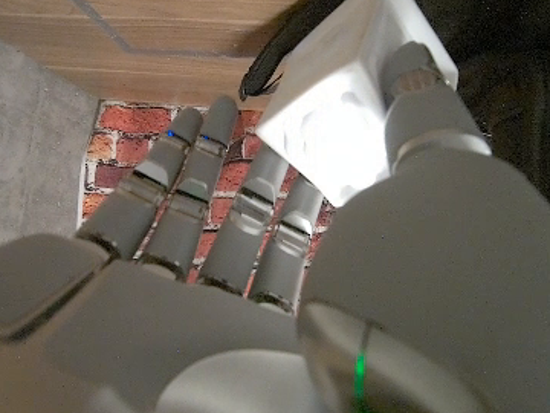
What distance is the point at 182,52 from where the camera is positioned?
53.6cm

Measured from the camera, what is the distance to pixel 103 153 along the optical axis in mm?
810

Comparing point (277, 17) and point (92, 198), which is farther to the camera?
point (92, 198)

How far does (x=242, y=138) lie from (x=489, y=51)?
578 millimetres

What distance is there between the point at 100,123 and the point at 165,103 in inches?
6.81

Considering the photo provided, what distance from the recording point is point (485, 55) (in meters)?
0.225

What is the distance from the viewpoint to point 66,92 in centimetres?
70.9

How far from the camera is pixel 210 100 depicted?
0.743 meters

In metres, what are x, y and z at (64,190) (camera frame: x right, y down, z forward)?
(-0.473, -0.034, 0.739)

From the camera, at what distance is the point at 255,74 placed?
0.447m

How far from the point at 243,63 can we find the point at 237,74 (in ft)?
0.150

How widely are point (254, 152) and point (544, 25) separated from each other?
585 millimetres

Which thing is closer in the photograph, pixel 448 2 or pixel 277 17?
pixel 448 2

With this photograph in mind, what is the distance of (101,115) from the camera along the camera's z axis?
813 millimetres

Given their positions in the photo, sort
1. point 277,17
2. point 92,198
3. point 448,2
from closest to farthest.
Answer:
point 448,2, point 277,17, point 92,198

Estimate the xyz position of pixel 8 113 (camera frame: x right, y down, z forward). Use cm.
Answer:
(-47.7, -15.3, 58.2)

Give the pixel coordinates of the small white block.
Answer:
[353, 84]

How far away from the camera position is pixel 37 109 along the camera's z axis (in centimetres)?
64.2
